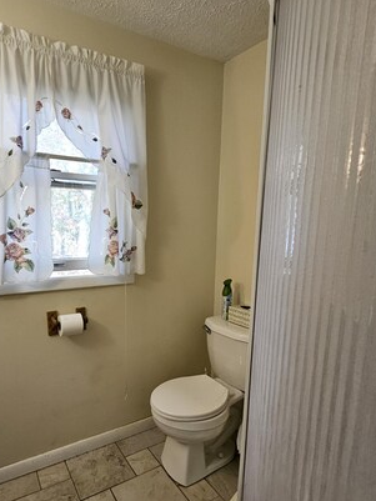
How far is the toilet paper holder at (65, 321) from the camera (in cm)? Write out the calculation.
Edge pixels: (46, 325), (89, 320)
True span ~ 21.5 cm
Apparent span = sqrt((89 - 46)**2 + (325 - 320)**2) = 43 px
Focal length ~ 300 px
Distance = focal length * true span / apparent span = 300 * 21.5 / 43 = 150.0 cm
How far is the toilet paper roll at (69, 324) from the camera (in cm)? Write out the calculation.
Edge pixels: (59, 324), (84, 324)
True span ~ 12.3 cm
Apparent span = 84 - 59 = 25 px
Distance = focal length * true span / apparent span = 300 * 12.3 / 25 = 147.6 cm
